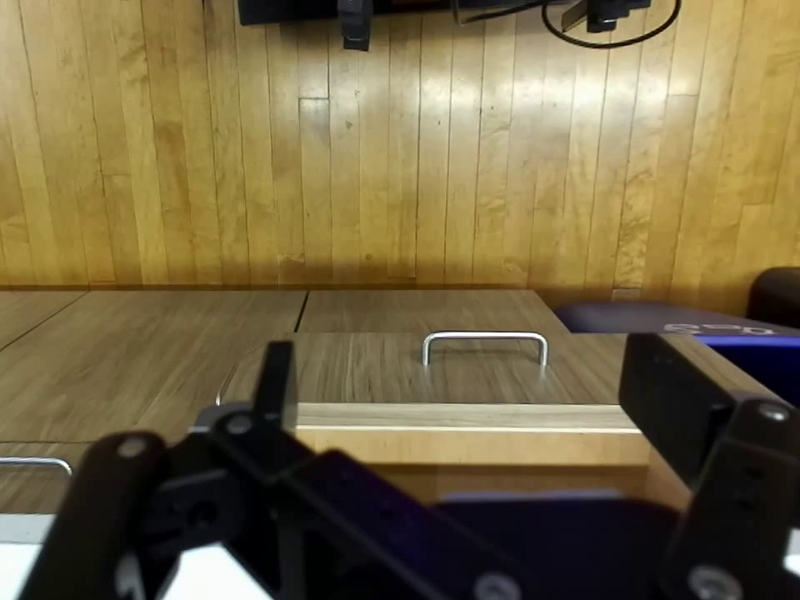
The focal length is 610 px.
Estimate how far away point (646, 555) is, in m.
0.082
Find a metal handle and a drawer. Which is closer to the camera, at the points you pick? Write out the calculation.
Metal handle: at (434, 336), depth ≈ 52.1 cm
Drawer: at (401, 311), depth ≈ 107.0 cm
Depths: 52.1 < 107.0
Closer to the camera: metal handle
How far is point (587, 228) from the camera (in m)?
1.224
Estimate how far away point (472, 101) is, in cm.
116.5
